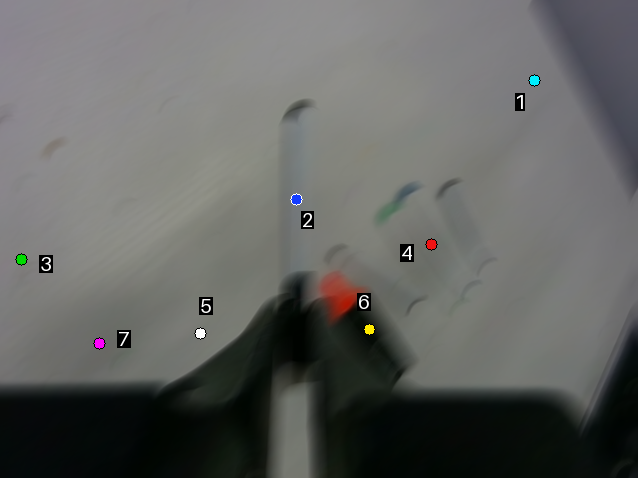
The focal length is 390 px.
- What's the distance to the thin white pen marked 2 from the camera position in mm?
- 152 mm
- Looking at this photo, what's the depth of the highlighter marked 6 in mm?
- 283 mm
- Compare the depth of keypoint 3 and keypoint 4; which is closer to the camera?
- Keypoint 3
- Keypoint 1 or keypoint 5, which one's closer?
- Keypoint 5
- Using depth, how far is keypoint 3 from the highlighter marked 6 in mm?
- 216 mm
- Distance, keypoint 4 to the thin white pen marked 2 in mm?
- 217 mm
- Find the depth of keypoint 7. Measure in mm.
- 216 mm
